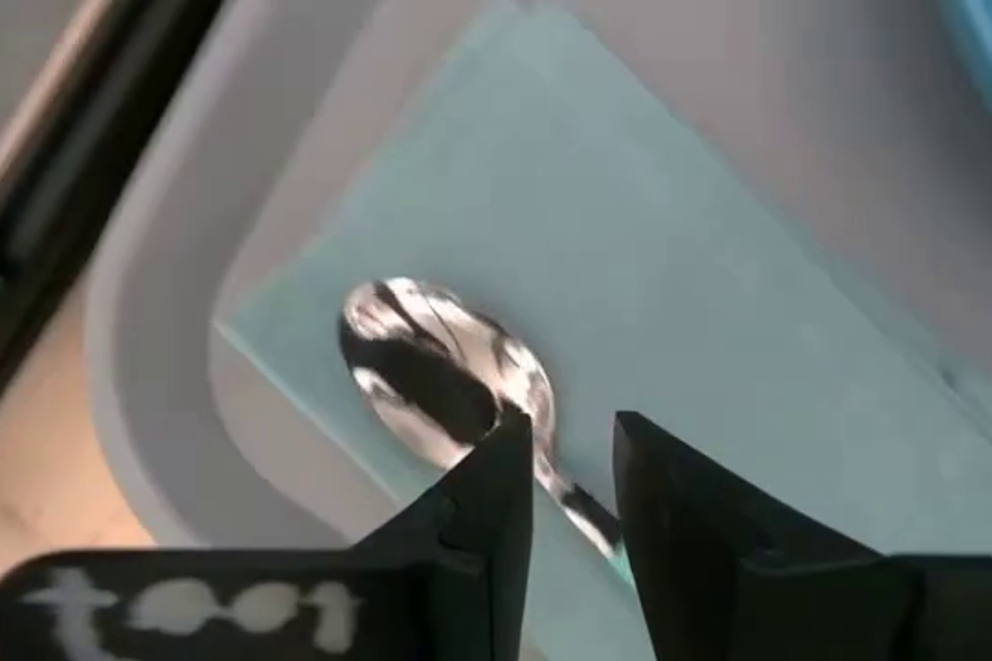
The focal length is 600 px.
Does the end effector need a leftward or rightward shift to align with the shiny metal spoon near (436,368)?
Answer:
Left
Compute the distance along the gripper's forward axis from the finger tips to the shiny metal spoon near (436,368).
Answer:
0.049 m
